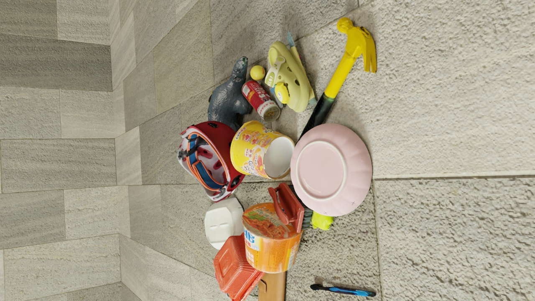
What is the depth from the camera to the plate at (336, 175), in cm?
78.1
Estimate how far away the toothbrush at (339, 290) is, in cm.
80.7
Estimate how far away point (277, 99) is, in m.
0.949
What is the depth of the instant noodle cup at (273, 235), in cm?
90.9
